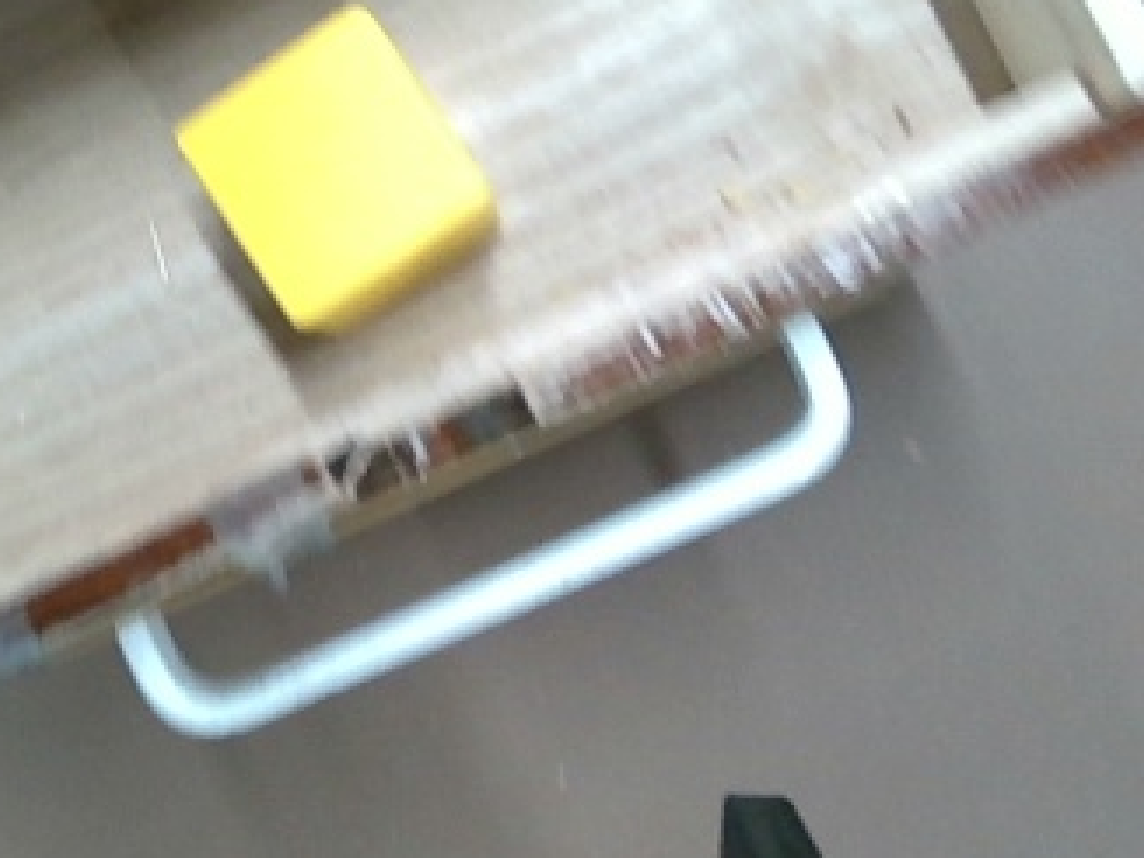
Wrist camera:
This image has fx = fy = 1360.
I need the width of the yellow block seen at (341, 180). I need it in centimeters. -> 4.9 cm
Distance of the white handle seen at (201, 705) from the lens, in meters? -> 0.294 m
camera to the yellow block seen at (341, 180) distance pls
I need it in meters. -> 0.280 m
